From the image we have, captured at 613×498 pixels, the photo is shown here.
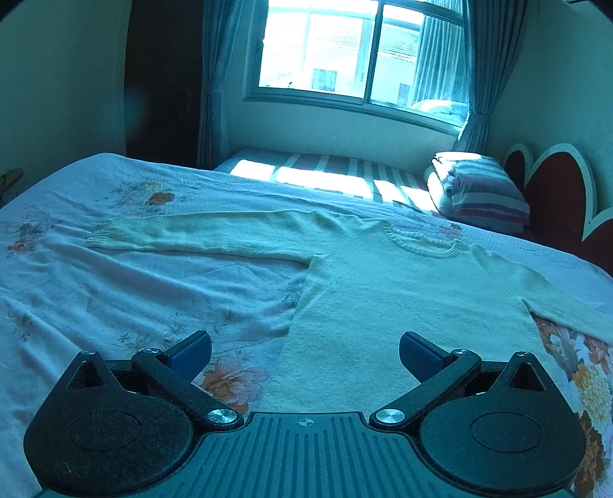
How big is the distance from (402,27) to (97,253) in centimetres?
220.3

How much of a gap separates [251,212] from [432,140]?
1.80m

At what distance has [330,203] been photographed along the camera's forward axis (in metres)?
0.59

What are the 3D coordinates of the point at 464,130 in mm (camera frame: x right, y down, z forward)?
(1100, -929, 1624)

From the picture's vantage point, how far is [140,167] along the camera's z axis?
655 mm

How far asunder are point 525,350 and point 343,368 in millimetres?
265

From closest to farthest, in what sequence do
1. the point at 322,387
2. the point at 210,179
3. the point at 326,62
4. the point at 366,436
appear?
the point at 366,436
the point at 322,387
the point at 210,179
the point at 326,62

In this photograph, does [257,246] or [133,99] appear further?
[133,99]

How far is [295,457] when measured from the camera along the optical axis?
0.05 m

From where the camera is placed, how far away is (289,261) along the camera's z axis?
1.369ft

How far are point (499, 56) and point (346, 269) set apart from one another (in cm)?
205.7

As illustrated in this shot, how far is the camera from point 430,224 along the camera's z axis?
0.58 metres

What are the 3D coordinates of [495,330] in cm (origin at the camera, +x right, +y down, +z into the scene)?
(26.3, 9.3, 33.0)

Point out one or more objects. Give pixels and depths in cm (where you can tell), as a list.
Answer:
- window [345, 50]
- cream knitted sweater [383, 291]: 37.9 cm
- folded striped quilt [479, 192]: 122.2 cm
- red heart-shaped headboard [551, 192]
- floral bedsheet [114, 291]: 31.8 cm
- striped mattress [325, 169]: 173.2 cm

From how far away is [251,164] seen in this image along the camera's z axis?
164.1 cm

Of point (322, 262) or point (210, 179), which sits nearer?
point (322, 262)

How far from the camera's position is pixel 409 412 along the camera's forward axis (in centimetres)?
6.4

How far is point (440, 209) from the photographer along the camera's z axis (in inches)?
54.40
